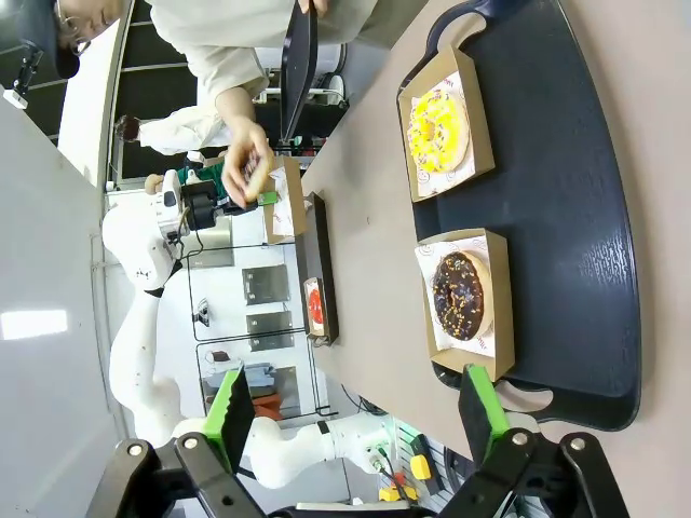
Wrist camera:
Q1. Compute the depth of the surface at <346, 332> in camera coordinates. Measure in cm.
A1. 88.9

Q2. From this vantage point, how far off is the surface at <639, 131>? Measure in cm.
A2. 20.8

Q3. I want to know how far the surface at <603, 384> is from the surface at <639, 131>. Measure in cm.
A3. 19.4

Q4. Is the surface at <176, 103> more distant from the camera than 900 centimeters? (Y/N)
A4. N

